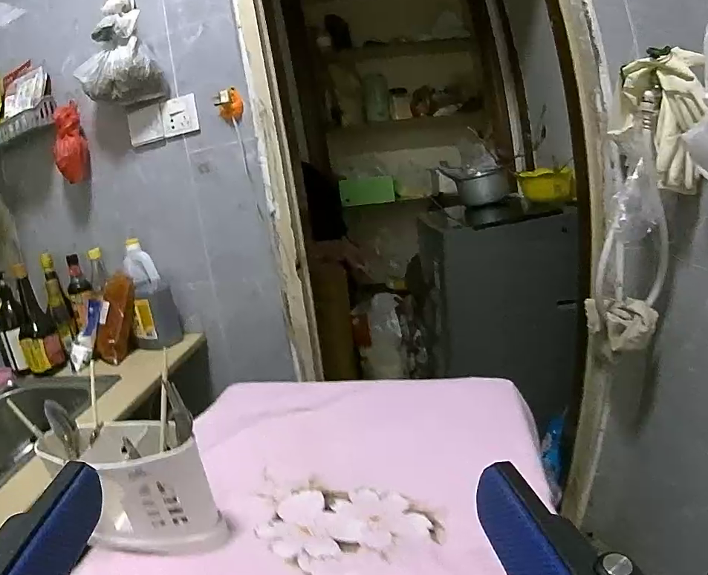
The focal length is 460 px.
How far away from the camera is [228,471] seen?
0.509 m

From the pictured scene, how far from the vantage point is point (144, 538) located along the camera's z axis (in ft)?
1.217

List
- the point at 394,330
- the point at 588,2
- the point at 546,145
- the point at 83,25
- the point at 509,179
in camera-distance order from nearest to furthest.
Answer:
the point at 588,2, the point at 83,25, the point at 546,145, the point at 509,179, the point at 394,330

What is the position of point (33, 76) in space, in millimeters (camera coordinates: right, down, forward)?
(-752, -551, 831)

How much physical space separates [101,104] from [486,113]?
172.8 cm

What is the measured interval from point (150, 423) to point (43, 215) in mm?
893

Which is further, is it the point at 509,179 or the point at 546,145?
the point at 509,179

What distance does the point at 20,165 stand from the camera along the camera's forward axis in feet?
3.119

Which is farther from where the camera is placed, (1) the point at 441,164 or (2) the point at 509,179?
(1) the point at 441,164

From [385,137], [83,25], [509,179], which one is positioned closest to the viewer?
[83,25]

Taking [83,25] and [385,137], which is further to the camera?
[385,137]

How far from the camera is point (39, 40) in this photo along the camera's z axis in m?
0.856

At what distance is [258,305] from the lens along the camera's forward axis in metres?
1.006

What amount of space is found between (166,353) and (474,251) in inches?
34.32

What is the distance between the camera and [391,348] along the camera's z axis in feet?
6.376

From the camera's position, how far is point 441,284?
1.379 metres

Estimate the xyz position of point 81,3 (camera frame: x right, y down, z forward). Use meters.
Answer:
(-0.633, -0.742, 0.828)

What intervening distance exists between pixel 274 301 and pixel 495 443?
61.4cm

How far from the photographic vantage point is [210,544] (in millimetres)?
385

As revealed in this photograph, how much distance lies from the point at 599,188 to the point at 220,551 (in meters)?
0.973

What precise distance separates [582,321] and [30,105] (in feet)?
4.679

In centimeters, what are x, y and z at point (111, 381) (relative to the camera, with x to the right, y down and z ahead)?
(-47.3, 17.9, 79.2)

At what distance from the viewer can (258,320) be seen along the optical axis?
101.4cm
